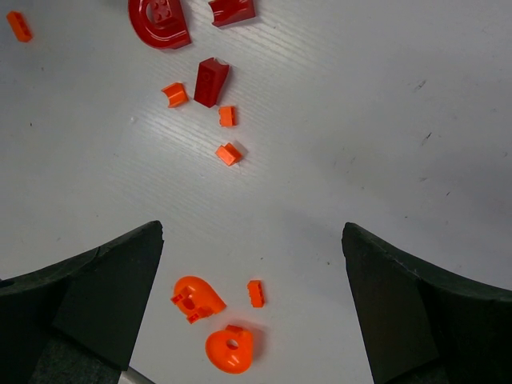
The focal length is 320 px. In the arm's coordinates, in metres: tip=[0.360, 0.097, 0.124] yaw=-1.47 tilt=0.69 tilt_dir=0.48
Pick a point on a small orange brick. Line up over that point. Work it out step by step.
Small orange brick: pixel (228, 154)
Where the gripper would land: (297, 181)
Gap right in the picture ≈ -0.052 m
Gap up in the picture ≈ 0.021 m
Picture right, in the arm's axes = (cos(yaw), sin(yaw)) = (cos(-1.47), sin(-1.47)) = (0.101, -0.995)
Picture up, in the arm's axes = (-sin(yaw), cos(yaw)) = (0.995, 0.101)
Move = gap right × picture right + gap up × picture up = -0.052 × (0.101, -0.995) + 0.021 × (0.995, 0.101) = (0.016, 0.054) m
Goal = tip + move = (0.360, 0.097) + (0.016, 0.054) = (0.376, 0.151) m
Length of the move = √(0.016² + 0.054²) = 0.056 m
Lined up before moving (within 0.02 m)? 0.056 ≥ 0.02, so no
